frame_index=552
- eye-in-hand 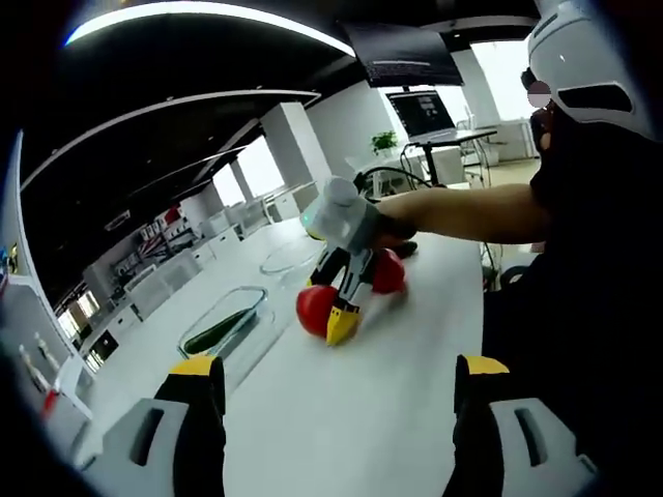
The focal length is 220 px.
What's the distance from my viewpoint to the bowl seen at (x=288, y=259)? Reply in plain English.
62.7 centimetres from the camera.
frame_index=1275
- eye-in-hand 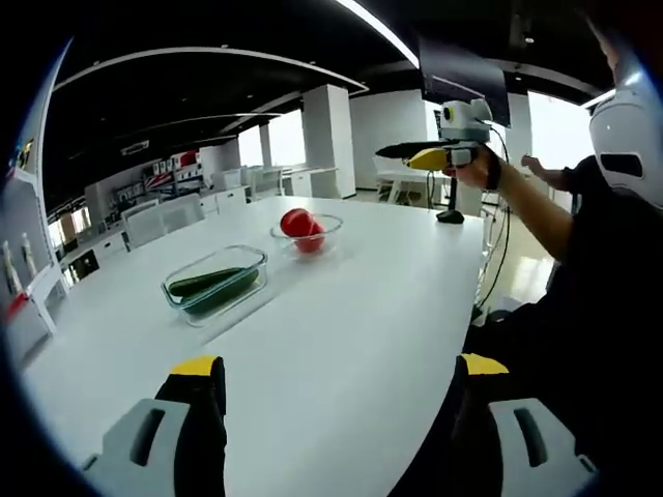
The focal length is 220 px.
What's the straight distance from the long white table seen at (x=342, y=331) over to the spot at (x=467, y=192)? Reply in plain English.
~271.0 centimetres
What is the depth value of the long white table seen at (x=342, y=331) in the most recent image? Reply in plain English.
The camera is 27.2 centimetres from the long white table seen at (x=342, y=331) in the most recent image.
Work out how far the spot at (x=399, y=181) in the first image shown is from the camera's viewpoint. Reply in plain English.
It's about 242.3 centimetres away.
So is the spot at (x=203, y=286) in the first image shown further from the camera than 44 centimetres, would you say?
Yes
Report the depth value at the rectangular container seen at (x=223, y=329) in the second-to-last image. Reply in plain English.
Looks like 33.3 centimetres.
